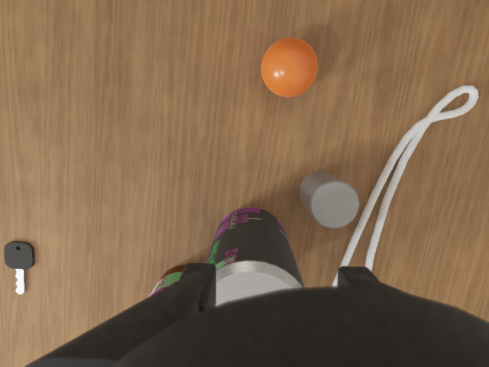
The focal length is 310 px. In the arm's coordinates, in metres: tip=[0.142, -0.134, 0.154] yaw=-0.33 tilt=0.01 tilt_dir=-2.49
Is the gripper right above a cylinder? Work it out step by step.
Cylinder: at (329, 199)
Going straight down, the gripper lands at: (260, 190)
Error right in the image ≈ 0.048 m
Error up in the image ≈ 0.004 m
Image right, in the arm's axes = (cos(yaw), sin(yaw)) = (cos(-0.33), sin(-0.33)) = (0.946, -0.324)
Image up, in the arm's axes = (-sin(yaw), cos(yaw)) = (0.324, 0.946)
Move = error right × image right + error up × image up = 0.048 × (0.946, -0.324) + 0.004 × (0.324, 0.946) = (0.047, -0.012) m
Target = tip + move = (0.142, -0.134) + (0.047, -0.012) = (0.189, -0.146) m
Length of the move = √(0.047² + (-0.012)²) = 0.049 m
Lined up (within 0.02 m)? 0.049 ≥ 0.02, so no
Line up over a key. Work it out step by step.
Key: at (19, 261)
Going straight down, the gripper lands at: (260, 190)
Error right in the image ≈ -0.224 m
Error up in the image ≈ -0.071 m
Image right, in the arm's axes = (cos(yaw), sin(yaw)) = (cos(-0.33), sin(-0.33)) = (0.946, -0.324)
Image up, in the arm's axes = (-sin(yaw), cos(yaw)) = (0.324, 0.946)
Move = error right × image right + error up × image up = -0.224 × (0.946, -0.324) + (-0.071) × (0.324, 0.946) = (-0.235, 0.005) m
Target = tip + move = (0.142, -0.134) + (-0.235, 0.005) = (-0.093, -0.129) m
Length of the move = √((-0.235)² + 0.005²) = 0.235 m
Lined up to begin with (within 0.02 m)? 0.235 ≥ 0.02, so no
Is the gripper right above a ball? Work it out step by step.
Ball: at (289, 66)
Going straight down, the gripper lands at: (260, 190)
Error right in the image ≈ 0.017 m
Error up in the image ≈ 0.097 m
Image right, in the arm's axes = (cos(yaw), sin(yaw)) = (cos(-0.33), sin(-0.33)) = (0.946, -0.324)
Image up, in the arm's axes = (-sin(yaw), cos(yaw)) = (0.324, 0.946)
Move = error right × image right + error up × image up = 0.017 × (0.946, -0.324) + 0.097 × (0.324, 0.946) = (0.048, 0.086) m
Target = tip + move = (0.142, -0.134) + (0.048, 0.086) = (0.190, -0.048) m
Length of the move = √(0.048² + 0.086²) = 0.098 m
Lined up (within 0.02 m)? 0.098 ≥ 0.02, so no
